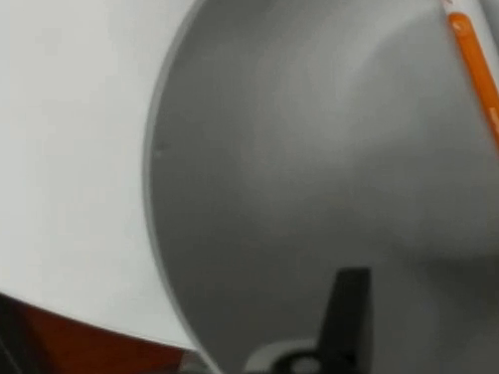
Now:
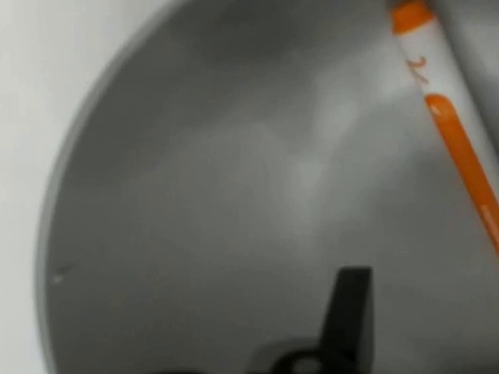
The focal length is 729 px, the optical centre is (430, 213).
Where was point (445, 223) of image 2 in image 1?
[459, 125]
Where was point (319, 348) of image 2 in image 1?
on the gripper
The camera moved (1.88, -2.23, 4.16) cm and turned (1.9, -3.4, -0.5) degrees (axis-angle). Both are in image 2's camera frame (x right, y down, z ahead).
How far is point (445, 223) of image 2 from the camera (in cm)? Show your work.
In image 1: (459, 125)
Lens distortion: small
Corrected for the turn = (459, 125) rotated by (-1.9, 3.4, 0.5) degrees = (503, 150)
Parallax in y = 150 - 223 = -73 px
Pixels from centre = 150 - 213 = -63 px
Depth = (focal length × move down - pixels from centre × move ahead) / parallax = (729 × (-2.23) - (-63) × 4.16) / (-73) = (-1625.67 - (-262.08)) / (-73) = -1363.59 / (-73) = 18.7 cm
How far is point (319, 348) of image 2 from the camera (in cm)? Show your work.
In image 1: it moves with the camera, so can't triangulate
Depth ≈ 12.0 cm
